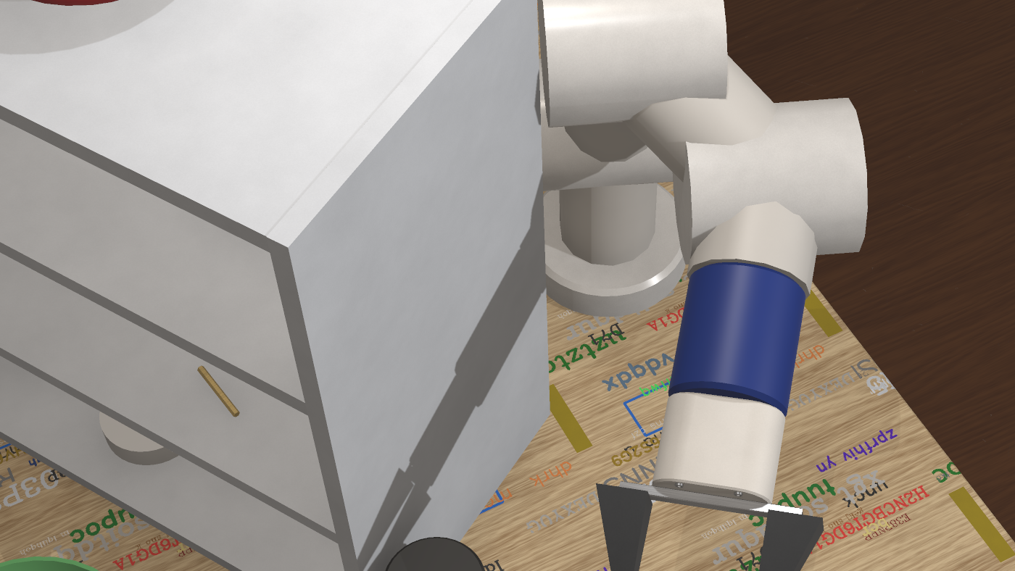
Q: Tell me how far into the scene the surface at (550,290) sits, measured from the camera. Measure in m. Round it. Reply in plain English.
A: The surface at (550,290) has a depth from the camera of 1.4 meters.
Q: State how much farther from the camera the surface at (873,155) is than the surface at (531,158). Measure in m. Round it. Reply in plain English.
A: Along the viewing axis, the surface at (873,155) lies beyond the surface at (531,158) by 1.5 meters.
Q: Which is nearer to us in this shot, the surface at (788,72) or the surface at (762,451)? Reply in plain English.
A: Of the surface at (788,72) and the surface at (762,451), the shallower in depth is the surface at (762,451).
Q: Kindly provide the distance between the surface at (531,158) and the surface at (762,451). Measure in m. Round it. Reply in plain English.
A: The distance from the surface at (531,158) to the surface at (762,451) is 0.2 meters.
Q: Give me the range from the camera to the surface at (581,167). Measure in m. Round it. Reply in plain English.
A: From where the picture was taken, the surface at (581,167) is about 1.3 meters away.
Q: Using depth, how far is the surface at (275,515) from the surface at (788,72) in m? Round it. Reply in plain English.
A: A straight line from the surface at (275,515) to the surface at (788,72) would be 1.6 meters long.
